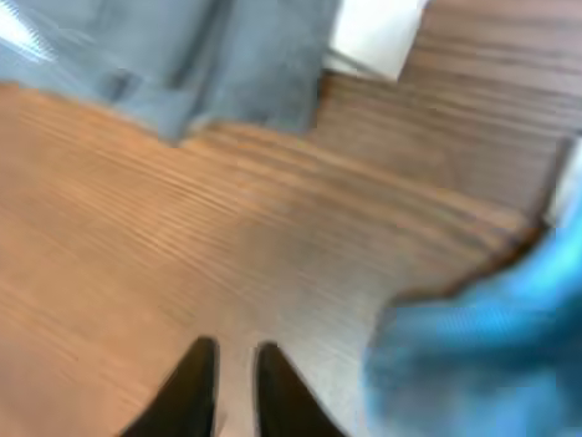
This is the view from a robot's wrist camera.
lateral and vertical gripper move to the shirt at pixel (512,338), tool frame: right 9.7 cm, then down 2.9 cm
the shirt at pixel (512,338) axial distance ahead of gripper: 3.7 cm
